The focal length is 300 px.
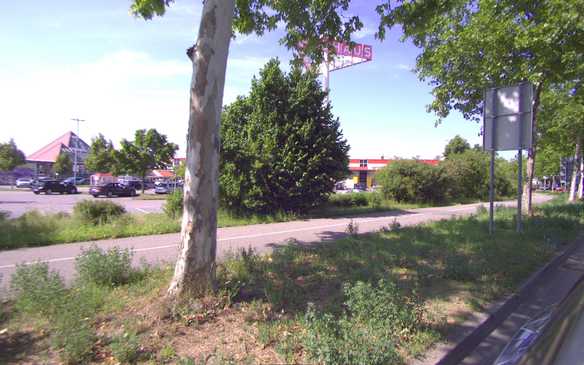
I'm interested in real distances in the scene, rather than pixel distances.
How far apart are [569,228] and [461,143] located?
146 ft

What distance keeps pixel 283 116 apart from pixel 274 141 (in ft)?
5.89

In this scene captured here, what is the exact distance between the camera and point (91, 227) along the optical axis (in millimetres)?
8091

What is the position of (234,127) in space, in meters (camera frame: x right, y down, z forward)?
(-2.39, -2.22, 13.45)

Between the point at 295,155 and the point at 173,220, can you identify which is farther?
the point at 295,155

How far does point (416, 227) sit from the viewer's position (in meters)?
9.52

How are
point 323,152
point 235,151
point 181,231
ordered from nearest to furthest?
point 181,231
point 235,151
point 323,152

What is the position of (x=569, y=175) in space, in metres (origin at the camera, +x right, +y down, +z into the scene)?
(35.68, -0.44, 38.32)

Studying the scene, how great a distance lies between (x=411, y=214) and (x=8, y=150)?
45.1 metres

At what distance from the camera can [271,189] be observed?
13096mm

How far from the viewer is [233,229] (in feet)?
30.6

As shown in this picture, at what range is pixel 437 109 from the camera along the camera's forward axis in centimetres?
1451

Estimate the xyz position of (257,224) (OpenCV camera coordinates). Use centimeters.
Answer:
(-106, 151, 1047)

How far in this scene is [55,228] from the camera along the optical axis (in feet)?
26.7

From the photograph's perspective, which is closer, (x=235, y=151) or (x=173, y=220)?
(x=173, y=220)

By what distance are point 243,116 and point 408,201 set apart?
39.0 feet

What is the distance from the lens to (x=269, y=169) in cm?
1298

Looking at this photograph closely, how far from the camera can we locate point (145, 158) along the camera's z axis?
1185 inches

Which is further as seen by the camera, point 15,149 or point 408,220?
point 15,149

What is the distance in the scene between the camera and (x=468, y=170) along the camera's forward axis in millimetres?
27018

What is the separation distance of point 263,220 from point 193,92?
8276 millimetres

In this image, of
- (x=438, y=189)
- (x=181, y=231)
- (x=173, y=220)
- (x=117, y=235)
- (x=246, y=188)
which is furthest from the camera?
(x=438, y=189)

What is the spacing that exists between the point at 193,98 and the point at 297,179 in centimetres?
962
